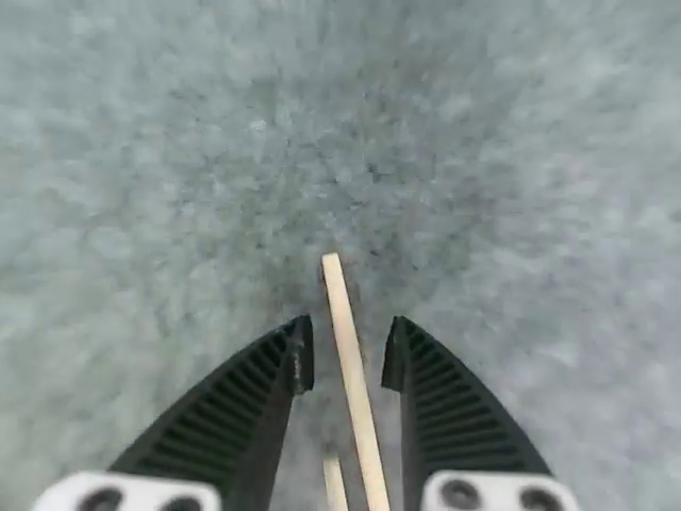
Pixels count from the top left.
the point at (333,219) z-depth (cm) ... 13.7
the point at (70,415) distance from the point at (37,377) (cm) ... 1.4
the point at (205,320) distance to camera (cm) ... 13.6
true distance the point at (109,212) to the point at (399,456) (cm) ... 10.7
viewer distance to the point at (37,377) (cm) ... 13.3
